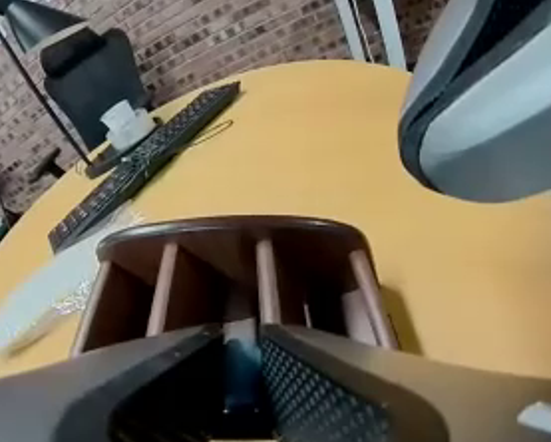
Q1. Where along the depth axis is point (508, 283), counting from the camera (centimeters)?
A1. 18.0cm

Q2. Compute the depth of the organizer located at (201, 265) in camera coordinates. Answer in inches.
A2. 6.8in

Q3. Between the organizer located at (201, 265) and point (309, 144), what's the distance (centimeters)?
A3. 24.1cm

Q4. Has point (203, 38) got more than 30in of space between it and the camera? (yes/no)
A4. yes

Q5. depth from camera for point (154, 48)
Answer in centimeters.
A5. 140.5cm

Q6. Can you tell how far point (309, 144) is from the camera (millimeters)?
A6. 363mm

